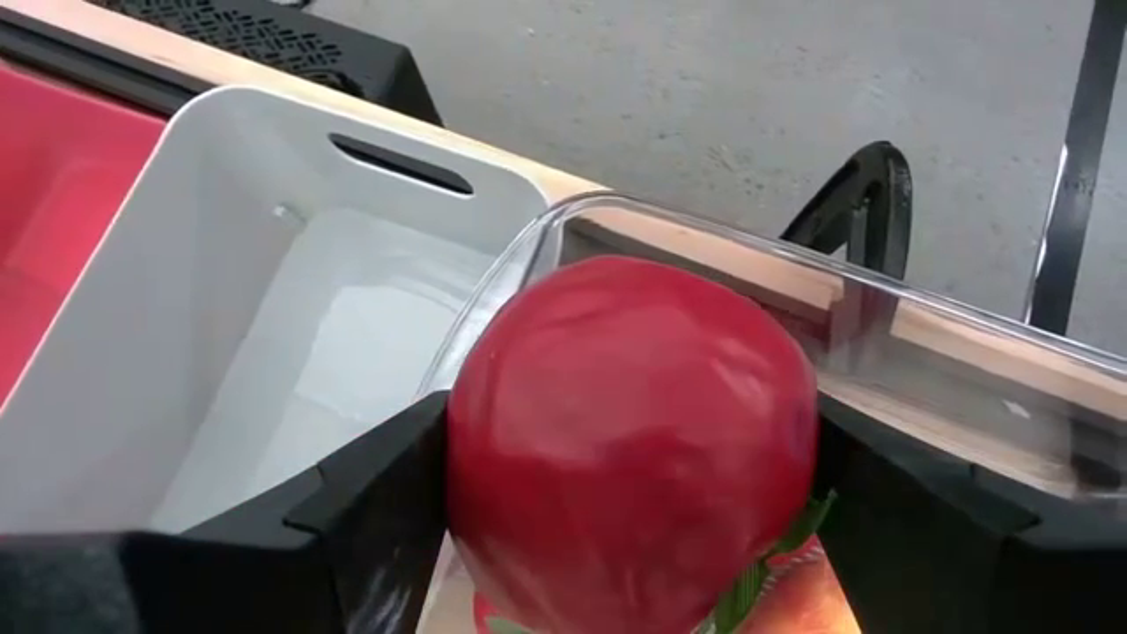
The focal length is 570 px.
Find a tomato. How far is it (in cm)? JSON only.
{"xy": [631, 414], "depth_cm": 7.9}
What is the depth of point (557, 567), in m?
0.080
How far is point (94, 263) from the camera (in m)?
0.176
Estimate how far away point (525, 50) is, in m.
1.219
